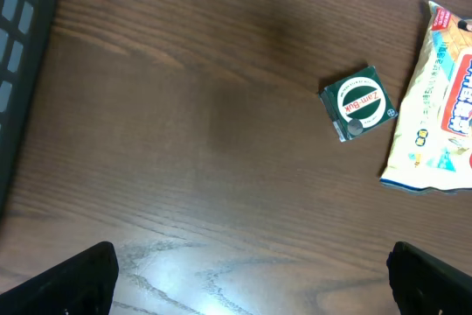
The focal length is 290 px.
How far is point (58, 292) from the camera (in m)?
0.071
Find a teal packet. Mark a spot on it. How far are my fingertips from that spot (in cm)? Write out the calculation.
Where the fingertips would meet: at (247, 258), depth ≈ 9.5 cm
Teal packet: at (356, 100), depth ≈ 30.5 cm
Forward = object depth − fingertip depth = 30.5 − 9.5 = 21.0 cm
Right of the fingertips ≈ 11.5 cm
Down from the fingertips ≈ -9.6 cm
Total distance = √(forward² + right² + down²) = √(21.0² + 11.5² + (-9.6)²) = 25.8 cm
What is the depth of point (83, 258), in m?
0.080
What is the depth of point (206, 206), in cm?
30.3
